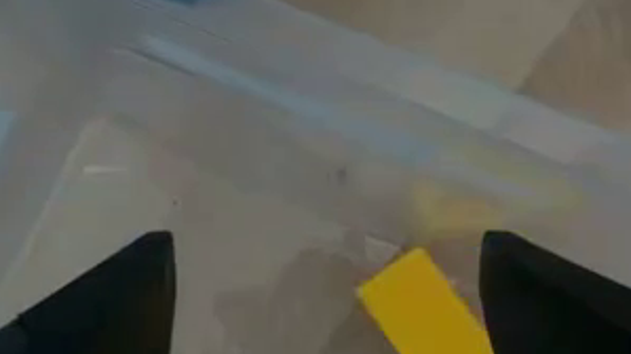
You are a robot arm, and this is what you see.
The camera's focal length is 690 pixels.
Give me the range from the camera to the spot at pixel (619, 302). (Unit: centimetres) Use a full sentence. The spot at pixel (619, 302) has a depth from the camera of 8.3 cm.
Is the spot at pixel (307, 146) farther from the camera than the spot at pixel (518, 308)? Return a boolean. True
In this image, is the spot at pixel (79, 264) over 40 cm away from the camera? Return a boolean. False
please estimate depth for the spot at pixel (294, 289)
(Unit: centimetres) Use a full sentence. In camera coordinates, the spot at pixel (294, 289) has a depth of 28.6 cm.
